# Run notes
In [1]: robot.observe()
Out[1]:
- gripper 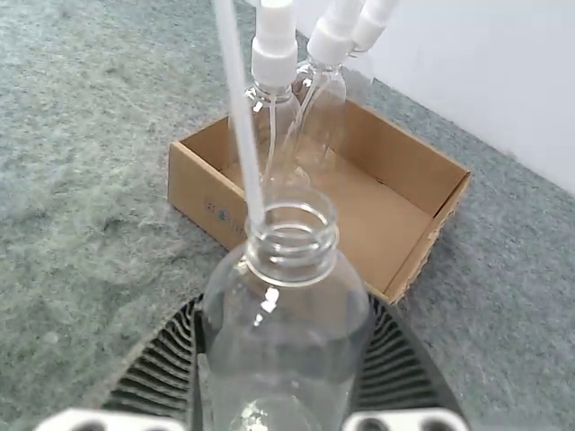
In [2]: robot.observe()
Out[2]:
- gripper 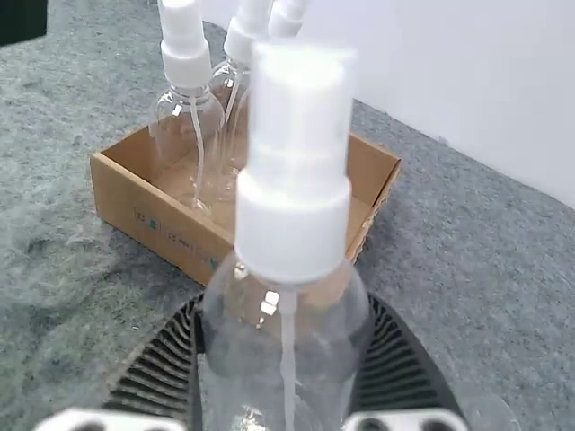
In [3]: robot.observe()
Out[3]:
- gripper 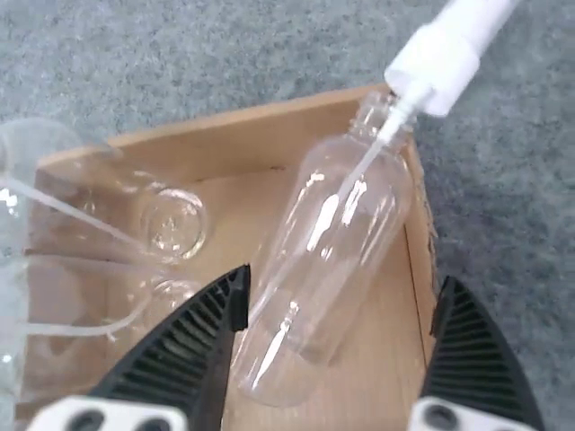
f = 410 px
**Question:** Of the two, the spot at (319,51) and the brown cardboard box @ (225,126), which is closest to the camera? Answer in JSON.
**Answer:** {"value": "brown cardboard box @ (225,126)"}

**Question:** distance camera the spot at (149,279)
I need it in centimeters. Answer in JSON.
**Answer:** {"value_cm": 22.1}

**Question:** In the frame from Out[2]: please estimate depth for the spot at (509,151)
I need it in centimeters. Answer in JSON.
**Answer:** {"value_cm": 38.1}

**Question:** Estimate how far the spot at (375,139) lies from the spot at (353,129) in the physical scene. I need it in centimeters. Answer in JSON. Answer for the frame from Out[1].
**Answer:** {"value_cm": 2.0}

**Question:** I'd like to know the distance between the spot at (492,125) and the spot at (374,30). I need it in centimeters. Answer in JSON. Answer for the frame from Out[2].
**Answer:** {"value_cm": 14.2}

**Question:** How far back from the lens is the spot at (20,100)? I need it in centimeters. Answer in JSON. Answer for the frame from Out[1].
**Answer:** {"value_cm": 32.7}

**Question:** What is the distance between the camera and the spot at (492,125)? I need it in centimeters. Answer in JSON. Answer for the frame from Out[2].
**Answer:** {"value_cm": 37.9}

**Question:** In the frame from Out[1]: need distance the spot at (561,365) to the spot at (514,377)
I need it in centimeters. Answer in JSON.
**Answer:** {"value_cm": 3.9}

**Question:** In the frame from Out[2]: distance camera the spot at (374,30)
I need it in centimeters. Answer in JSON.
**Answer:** {"value_cm": 38.9}

